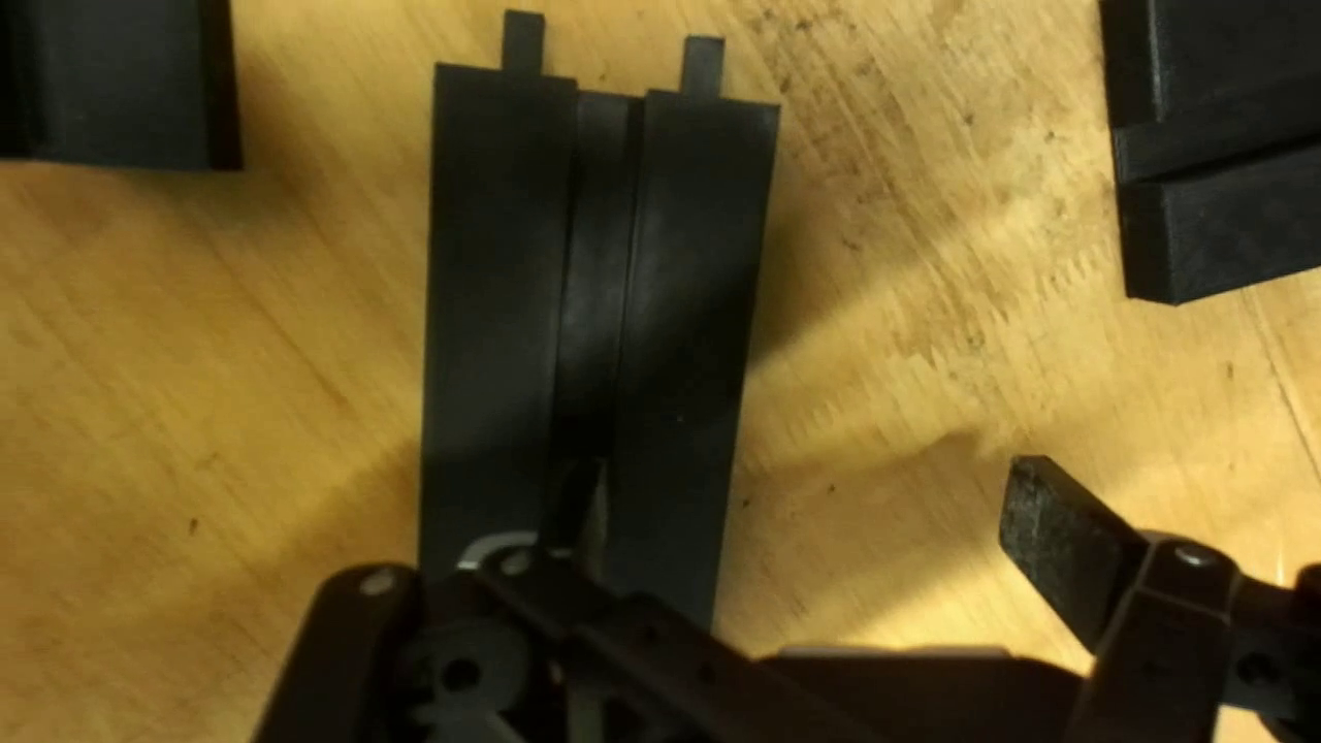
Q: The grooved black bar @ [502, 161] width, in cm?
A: 2.6 cm.
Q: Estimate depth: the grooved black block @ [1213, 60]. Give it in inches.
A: 5.9 in.
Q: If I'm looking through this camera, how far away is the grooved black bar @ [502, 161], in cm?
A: 14.7 cm.
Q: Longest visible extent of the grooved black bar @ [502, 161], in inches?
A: 3.7 in.
